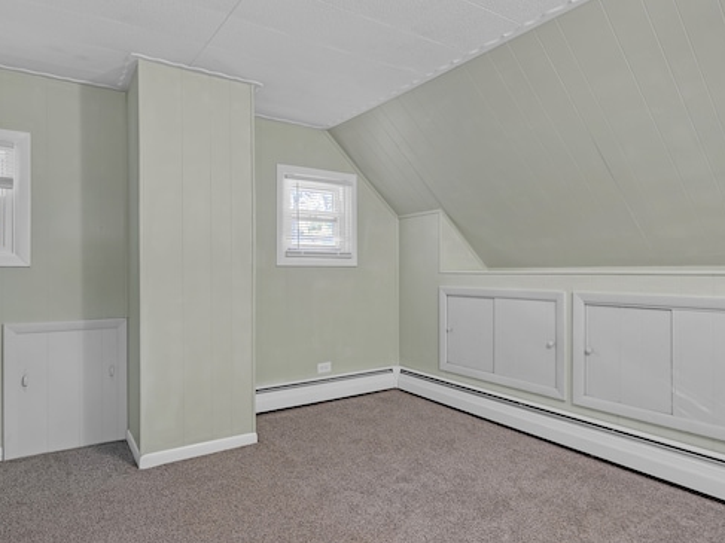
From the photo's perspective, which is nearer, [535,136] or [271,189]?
[535,136]

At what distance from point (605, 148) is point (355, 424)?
8.02ft

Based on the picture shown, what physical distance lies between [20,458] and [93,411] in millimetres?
457

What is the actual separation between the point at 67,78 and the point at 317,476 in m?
2.90

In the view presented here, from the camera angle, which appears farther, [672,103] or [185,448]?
[185,448]

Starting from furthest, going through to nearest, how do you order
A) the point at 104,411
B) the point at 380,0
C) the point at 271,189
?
1. the point at 271,189
2. the point at 104,411
3. the point at 380,0

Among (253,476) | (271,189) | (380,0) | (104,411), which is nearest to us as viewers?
(380,0)

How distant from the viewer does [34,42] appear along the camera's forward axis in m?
2.46

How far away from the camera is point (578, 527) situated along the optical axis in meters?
2.13

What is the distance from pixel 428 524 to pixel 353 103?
2.77m

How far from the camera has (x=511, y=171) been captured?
3240 mm

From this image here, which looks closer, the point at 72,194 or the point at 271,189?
the point at 72,194

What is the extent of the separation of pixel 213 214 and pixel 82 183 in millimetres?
911

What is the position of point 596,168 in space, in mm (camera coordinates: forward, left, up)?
(2829, -1364, 600)

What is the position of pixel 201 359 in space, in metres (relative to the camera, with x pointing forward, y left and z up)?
(2.86, 1.01, -0.55)

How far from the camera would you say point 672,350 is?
2724 mm

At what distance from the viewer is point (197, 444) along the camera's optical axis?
283cm

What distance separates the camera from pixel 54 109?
114 inches

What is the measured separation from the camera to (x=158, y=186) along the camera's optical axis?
8.91ft

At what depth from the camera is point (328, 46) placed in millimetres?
2607

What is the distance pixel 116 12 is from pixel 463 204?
2.67 metres

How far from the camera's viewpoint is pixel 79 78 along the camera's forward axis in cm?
290

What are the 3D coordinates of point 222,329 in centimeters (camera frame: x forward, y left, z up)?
(294, 90, -37)
